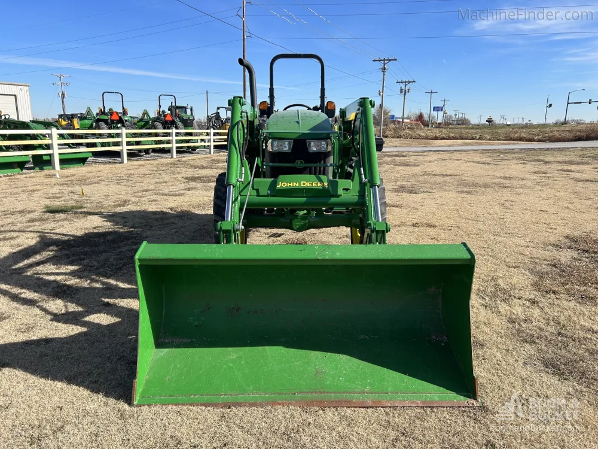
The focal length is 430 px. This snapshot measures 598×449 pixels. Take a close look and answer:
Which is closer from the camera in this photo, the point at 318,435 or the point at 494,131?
the point at 318,435

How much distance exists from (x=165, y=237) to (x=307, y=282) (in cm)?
315

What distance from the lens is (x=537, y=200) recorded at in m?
8.06

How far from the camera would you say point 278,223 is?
400cm

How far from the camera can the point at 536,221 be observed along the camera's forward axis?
6.36m

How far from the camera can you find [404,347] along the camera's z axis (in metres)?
2.61

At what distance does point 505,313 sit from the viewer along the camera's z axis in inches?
133

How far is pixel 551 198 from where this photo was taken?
827 centimetres

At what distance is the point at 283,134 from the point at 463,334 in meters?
2.59

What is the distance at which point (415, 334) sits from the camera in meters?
2.69

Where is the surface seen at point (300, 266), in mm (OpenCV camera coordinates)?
(10, 271, 2789)

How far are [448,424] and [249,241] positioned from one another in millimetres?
3376

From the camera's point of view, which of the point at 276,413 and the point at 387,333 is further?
the point at 387,333

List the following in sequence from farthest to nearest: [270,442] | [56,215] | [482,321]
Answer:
[56,215] → [482,321] → [270,442]

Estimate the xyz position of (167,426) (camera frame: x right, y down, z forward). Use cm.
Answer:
(-66, 101, 216)

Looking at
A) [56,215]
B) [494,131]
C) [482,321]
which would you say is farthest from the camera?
[494,131]

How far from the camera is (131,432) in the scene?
6.95 feet

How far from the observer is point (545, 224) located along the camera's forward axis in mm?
6180

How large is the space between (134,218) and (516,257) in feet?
16.8

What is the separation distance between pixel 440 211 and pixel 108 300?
5385 millimetres

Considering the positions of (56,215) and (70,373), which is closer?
(70,373)

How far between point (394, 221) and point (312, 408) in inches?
174

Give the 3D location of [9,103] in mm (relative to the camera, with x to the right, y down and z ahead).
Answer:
(-22659, -9471, 33969)
